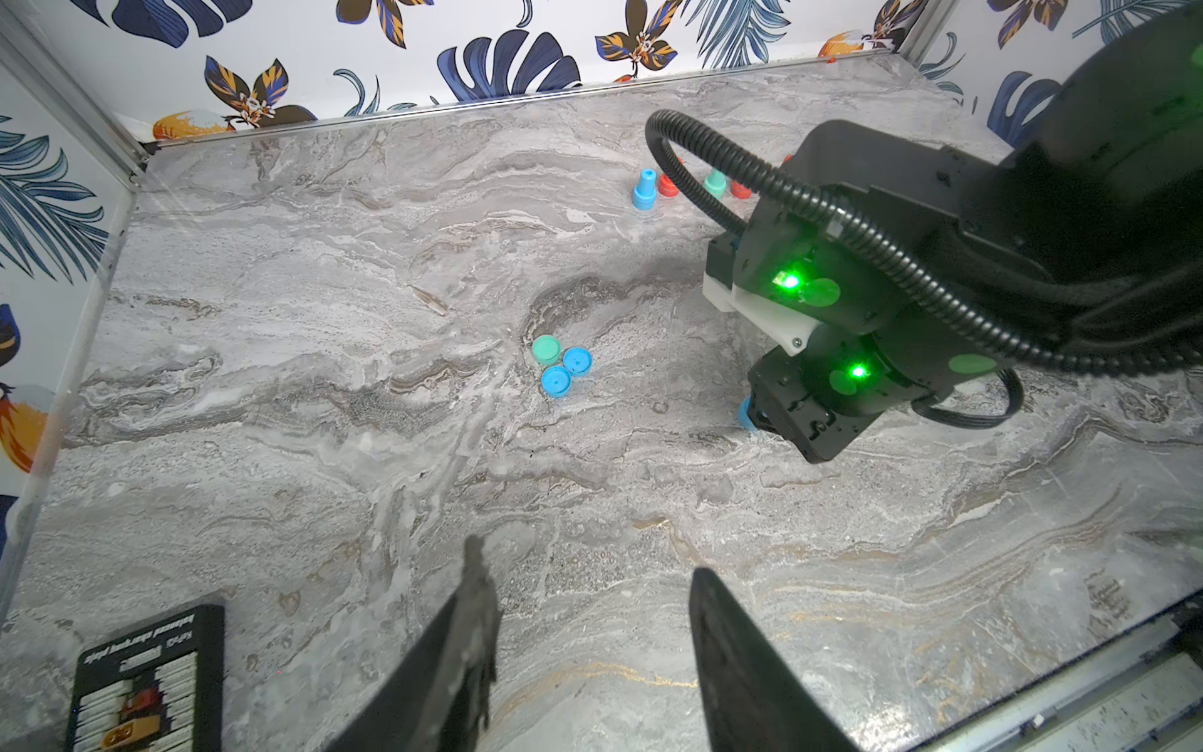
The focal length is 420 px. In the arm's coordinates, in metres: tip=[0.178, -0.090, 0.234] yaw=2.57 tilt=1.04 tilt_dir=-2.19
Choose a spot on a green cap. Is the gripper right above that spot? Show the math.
Green cap: pixel (545, 348)
Where the gripper would land: (569, 626)
Offset right in the picture ~ -0.028 m
Offset up in the picture ~ 0.206 m
Picture right, in the arm's axes = (cos(yaw), sin(yaw)) = (cos(2.57), sin(2.57)) = (-0.841, 0.541)
Picture up, in the arm's axes = (-sin(yaw), cos(yaw)) = (-0.541, -0.841)
Move = offset right * picture right + offset up * picture up = -0.028 * (-0.841, 0.541) + 0.206 * (-0.541, -0.841) = (-0.088, -0.188) m
Goal = tip + move = (0.178, -0.090) + (-0.088, -0.188) = (0.090, -0.278) m
Distance to move = sqrt((-0.088)**2 + (-0.188)**2) = 0.208 m
Lined up (within 0.02 m)? 0.208 >= 0.02, so no
